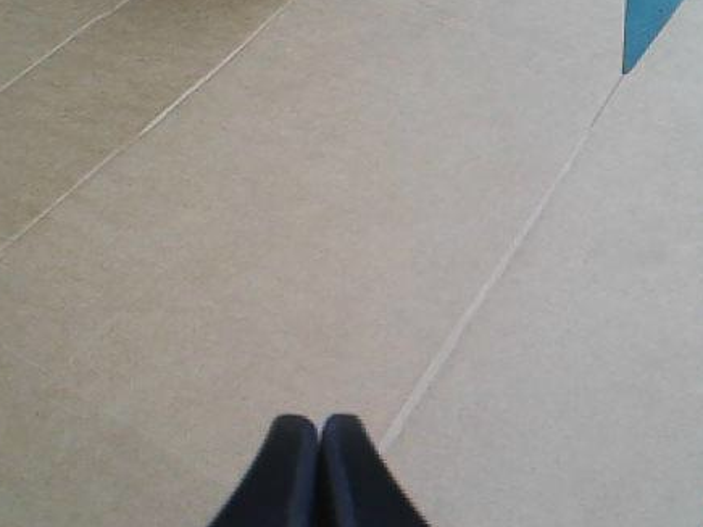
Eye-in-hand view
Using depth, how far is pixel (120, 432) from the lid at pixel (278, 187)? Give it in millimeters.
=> Around 133 mm, point to point.
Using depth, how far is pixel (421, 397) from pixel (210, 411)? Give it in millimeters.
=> Around 77 mm, point to point.
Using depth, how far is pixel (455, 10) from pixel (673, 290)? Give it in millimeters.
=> Around 209 mm, point to point.
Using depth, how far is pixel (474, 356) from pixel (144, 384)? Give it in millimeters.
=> Around 125 mm, point to point.
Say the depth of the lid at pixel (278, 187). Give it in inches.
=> I'd say 14.2 in.
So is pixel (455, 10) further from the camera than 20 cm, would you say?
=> Yes.
